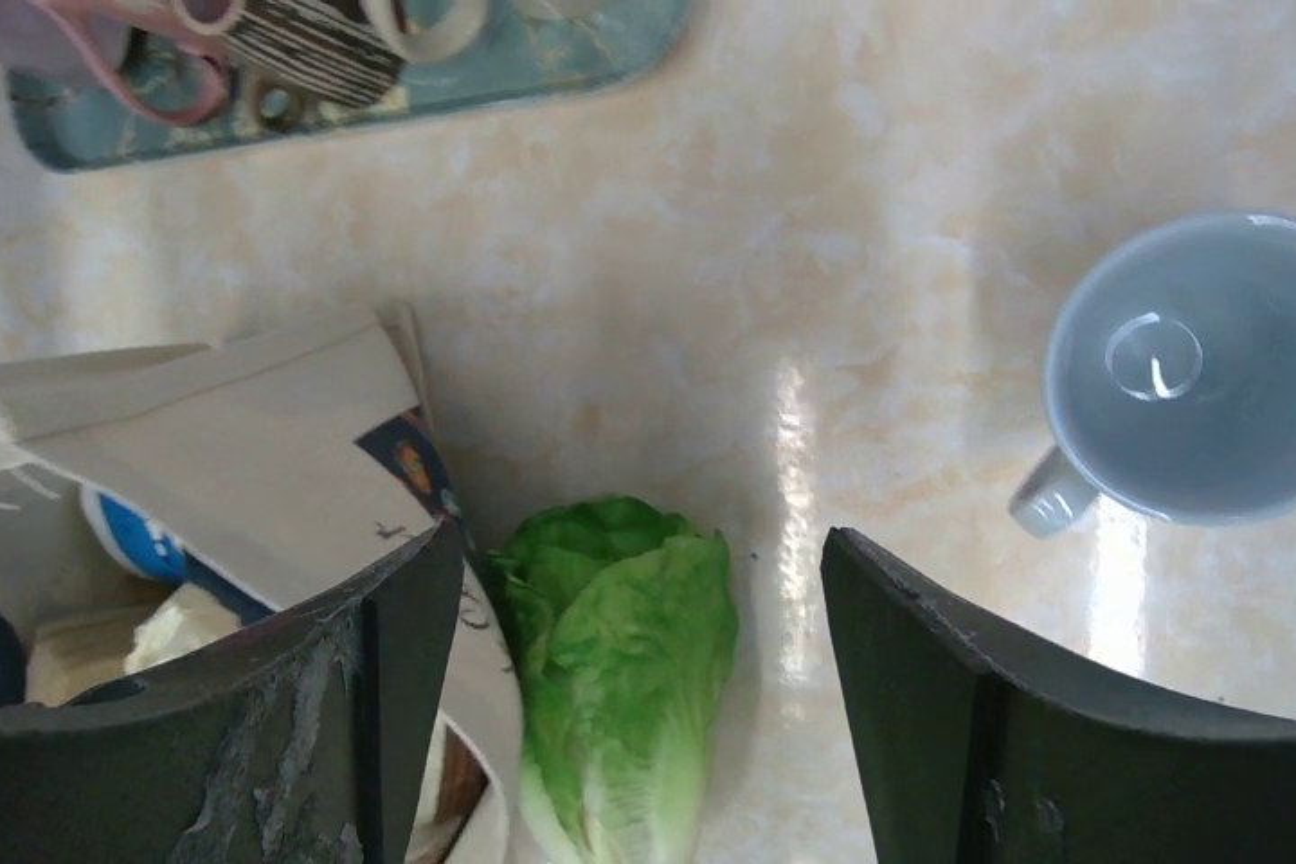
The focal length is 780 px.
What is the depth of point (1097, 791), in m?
0.06
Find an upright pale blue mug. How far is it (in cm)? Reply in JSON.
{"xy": [1223, 369], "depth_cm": 26.7}
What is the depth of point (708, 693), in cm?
34.3
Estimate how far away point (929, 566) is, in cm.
34.1
